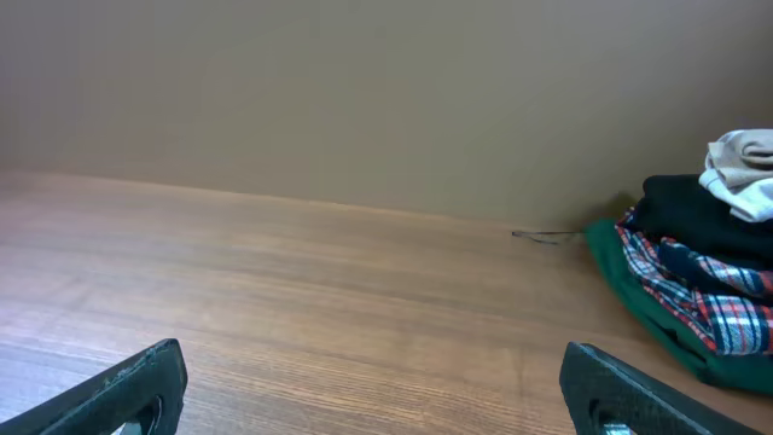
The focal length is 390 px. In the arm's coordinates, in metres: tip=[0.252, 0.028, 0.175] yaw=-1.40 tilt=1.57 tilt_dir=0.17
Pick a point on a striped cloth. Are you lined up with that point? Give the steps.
Striped cloth: pixel (728, 320)
Spot straight below the gripper: below the picture
Error right in the picture ≈ 0.285 m
Error up in the picture ≈ 0.179 m
Picture right, in the arm's axes = (cos(yaw), sin(yaw)) = (cos(-1.40), sin(-1.40)) = (0.170, -0.985)
Picture up, in the arm's axes = (-sin(yaw), cos(yaw)) = (0.985, 0.170)
Move = error right · picture right + error up · picture up = 0.285 · (0.170, -0.985) + 0.179 · (0.985, 0.170) = (0.225, -0.250) m
New position = tip + move = (0.252, 0.028) + (0.225, -0.250) = (0.477, -0.222) m
Distance to move = √(0.225² + (-0.250)²) = 0.336 m
Lined up (within 0.02 m)? 0.336 ≥ 0.02, so no
